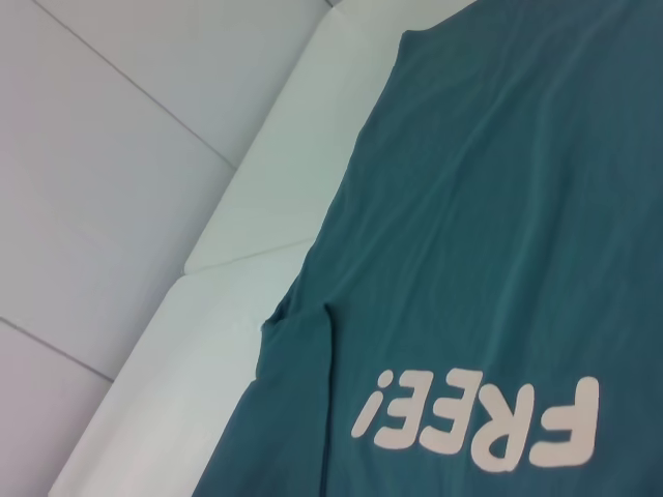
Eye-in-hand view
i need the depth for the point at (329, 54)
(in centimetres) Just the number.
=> 101.4
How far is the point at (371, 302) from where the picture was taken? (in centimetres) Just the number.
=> 49.8
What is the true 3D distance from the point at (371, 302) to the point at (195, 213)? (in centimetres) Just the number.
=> 53.7
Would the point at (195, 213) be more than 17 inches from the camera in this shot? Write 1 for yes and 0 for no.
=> 1
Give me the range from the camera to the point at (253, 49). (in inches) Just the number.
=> 41.7
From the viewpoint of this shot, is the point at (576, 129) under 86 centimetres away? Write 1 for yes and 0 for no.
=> 1
